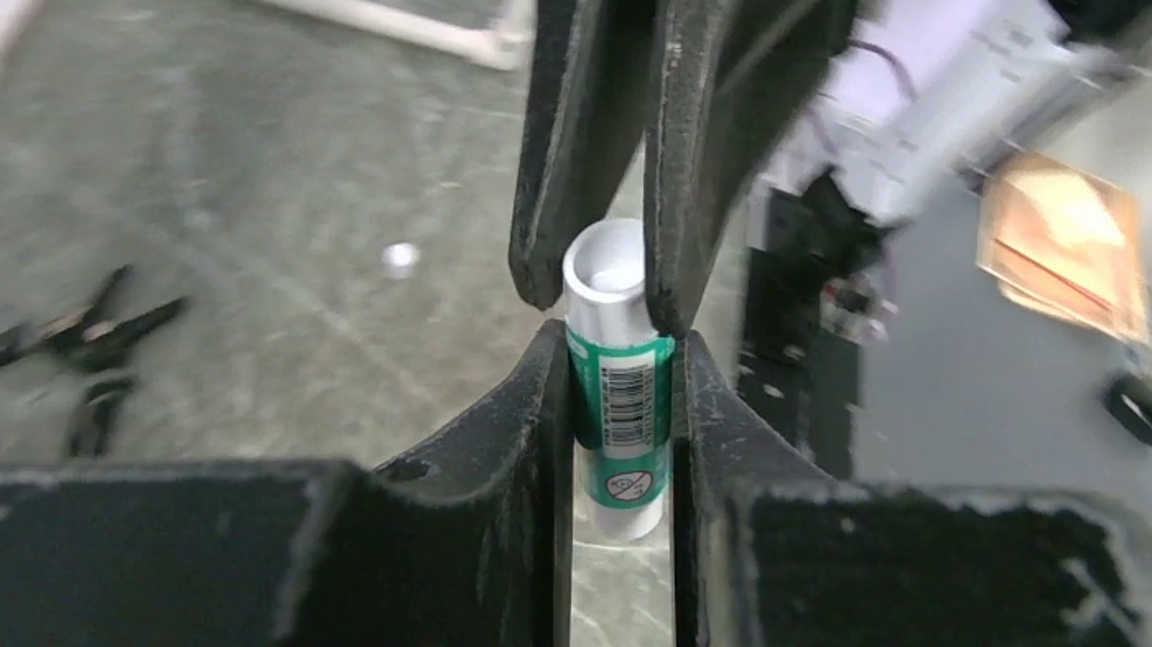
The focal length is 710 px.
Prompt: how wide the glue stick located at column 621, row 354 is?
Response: Something like 1.6 cm.

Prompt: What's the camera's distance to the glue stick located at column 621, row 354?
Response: Around 11.7 cm.

